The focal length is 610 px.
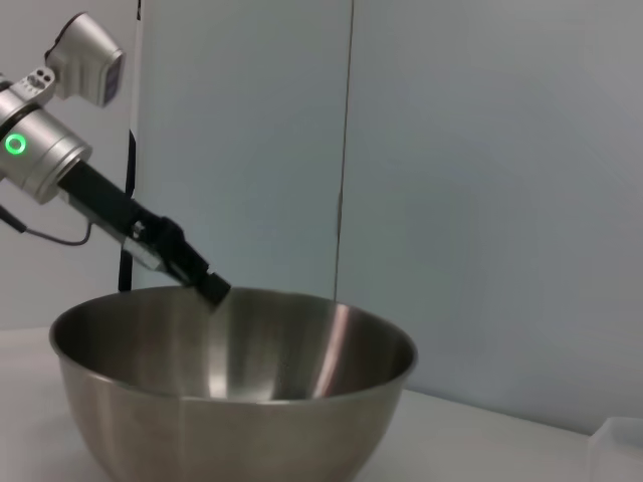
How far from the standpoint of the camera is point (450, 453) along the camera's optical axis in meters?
0.48

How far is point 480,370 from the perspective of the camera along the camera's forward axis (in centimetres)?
61.8

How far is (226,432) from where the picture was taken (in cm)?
27.5

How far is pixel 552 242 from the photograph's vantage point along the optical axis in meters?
0.57

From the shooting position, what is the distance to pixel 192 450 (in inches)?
10.97

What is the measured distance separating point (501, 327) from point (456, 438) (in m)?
0.14

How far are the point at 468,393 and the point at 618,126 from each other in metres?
0.29

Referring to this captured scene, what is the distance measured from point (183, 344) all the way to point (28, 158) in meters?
0.17

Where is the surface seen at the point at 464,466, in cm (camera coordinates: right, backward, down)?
(10.1, -45.3, 16.6)

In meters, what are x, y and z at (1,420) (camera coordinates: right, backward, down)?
(-0.251, -0.472, 0.137)

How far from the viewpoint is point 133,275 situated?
3.134 ft

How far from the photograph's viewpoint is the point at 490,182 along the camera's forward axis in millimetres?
605

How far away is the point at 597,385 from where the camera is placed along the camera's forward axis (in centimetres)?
55.5

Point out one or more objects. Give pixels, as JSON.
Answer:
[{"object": "clear cup", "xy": [618, 453]}]

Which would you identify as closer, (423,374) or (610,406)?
(610,406)

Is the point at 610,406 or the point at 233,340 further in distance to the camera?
the point at 610,406

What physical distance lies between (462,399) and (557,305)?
0.14 m

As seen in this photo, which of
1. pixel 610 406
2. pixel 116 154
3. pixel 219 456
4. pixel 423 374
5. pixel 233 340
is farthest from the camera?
pixel 116 154
